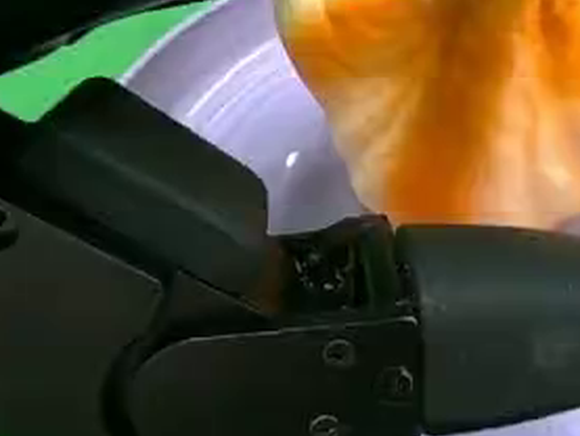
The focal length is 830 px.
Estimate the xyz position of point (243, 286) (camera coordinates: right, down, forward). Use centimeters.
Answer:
(-0.5, 0.7, 9.1)

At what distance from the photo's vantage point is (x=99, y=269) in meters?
0.08

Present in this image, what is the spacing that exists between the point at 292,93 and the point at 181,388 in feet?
0.51

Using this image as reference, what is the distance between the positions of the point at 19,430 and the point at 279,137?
5.62 inches

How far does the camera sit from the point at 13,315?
84mm

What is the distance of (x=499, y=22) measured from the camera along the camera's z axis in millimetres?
155

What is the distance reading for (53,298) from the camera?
0.08 metres

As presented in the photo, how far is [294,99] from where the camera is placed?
0.23m

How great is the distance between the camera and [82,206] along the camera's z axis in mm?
87

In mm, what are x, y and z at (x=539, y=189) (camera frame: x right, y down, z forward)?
(48, -5, 156)

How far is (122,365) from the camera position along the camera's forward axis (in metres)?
0.09

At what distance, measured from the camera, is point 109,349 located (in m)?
0.09

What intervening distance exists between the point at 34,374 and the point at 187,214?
0.069 ft

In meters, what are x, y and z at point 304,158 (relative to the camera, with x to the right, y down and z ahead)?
(0.004, -0.016, 0.217)

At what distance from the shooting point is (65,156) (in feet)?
0.28
